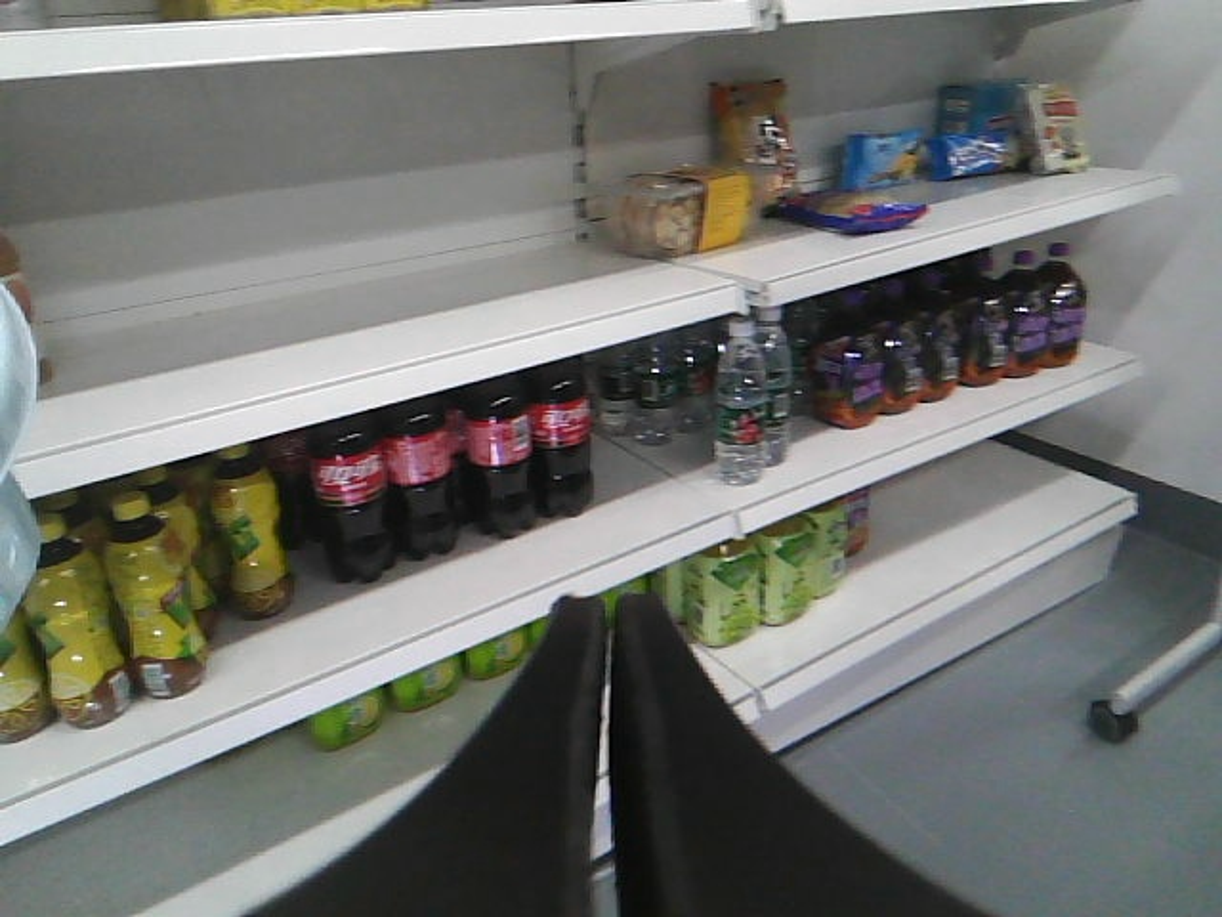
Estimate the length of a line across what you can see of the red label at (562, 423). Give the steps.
Physical size ≈ 7.4 cm
Edges: (530, 429), (591, 419)
Size in pixels = sqrt((591 - 530)^2 + (429 - 419)^2) = 62 px
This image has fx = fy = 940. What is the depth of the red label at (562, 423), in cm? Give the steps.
Distance from the camera = focal length * physical size / size in pixels = 940 * 7.4 / 62 = 112.2 cm
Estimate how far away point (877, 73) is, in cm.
155.7
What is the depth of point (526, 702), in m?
0.090
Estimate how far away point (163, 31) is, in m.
0.672
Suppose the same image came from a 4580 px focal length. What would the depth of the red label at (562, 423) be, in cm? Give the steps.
Distance from the camera = focal length * physical size / size in pixels = 4580 * 7.4 / 62 = 546.6 cm
